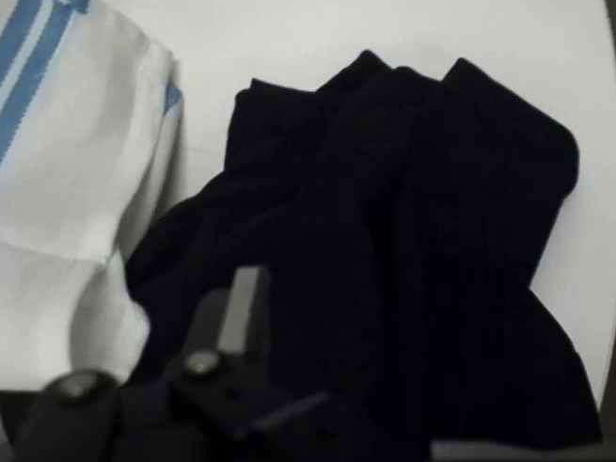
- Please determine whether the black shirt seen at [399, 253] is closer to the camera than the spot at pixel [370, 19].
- yes
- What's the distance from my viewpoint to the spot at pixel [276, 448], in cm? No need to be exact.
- 9 centimeters
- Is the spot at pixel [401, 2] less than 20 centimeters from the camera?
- no
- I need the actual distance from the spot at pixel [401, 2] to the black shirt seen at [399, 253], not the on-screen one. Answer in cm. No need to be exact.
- 15 centimeters
